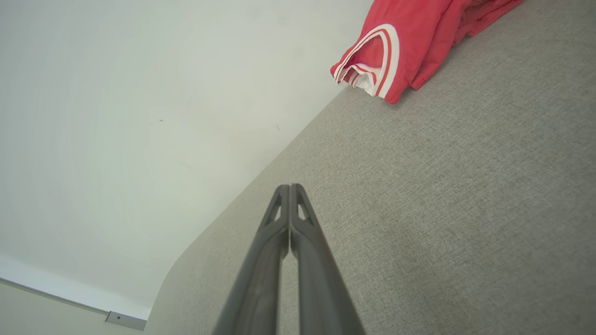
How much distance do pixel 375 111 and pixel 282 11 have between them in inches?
13.88

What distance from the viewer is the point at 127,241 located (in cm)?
80.9

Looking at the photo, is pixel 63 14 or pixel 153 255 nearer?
pixel 63 14

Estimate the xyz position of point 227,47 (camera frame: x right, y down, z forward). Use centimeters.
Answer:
(-15.9, -31.0, 51.4)

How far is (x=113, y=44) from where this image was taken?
48.9cm

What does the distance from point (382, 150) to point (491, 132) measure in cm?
9.9

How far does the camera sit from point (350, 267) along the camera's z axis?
20.1cm

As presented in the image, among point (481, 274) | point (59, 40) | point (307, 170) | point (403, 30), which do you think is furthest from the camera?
point (59, 40)

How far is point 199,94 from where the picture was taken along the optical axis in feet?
1.843

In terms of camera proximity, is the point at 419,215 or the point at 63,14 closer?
the point at 419,215

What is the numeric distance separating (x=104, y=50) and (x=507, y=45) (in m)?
0.715

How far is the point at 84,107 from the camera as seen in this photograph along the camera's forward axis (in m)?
0.558

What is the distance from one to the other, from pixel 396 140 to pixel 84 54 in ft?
2.221

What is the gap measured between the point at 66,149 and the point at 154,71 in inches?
14.25

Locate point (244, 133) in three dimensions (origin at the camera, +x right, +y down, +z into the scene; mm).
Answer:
(-147, -140, 621)

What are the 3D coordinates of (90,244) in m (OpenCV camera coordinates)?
(-0.758, 0.218, 0.806)

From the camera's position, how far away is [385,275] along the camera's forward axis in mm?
175

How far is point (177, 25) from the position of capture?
483mm

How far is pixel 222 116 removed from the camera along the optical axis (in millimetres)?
594

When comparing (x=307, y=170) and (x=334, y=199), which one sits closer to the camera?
(x=334, y=199)

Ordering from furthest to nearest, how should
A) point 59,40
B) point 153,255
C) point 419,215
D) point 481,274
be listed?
point 153,255 > point 59,40 > point 419,215 > point 481,274

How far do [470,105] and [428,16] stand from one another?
0.108m

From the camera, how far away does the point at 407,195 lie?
0.647ft
